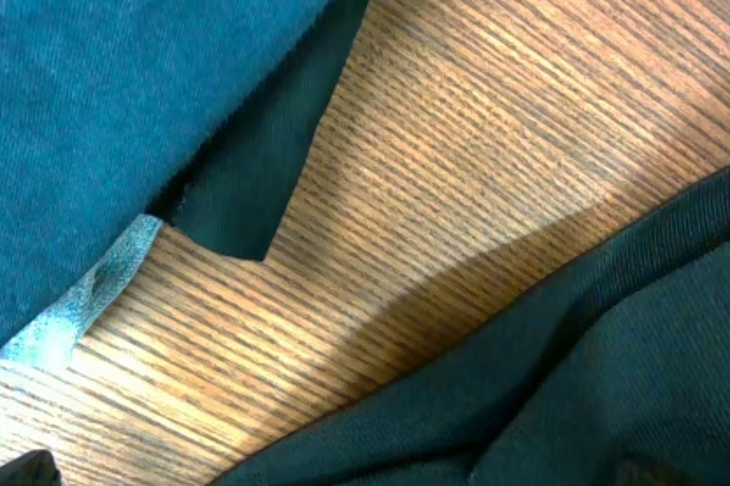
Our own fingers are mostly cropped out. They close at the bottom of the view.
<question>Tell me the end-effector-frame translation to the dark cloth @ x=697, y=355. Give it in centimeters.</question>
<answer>Right by 8.1 centimeters / up by 0.0 centimeters / forward by 3.7 centimeters</answer>
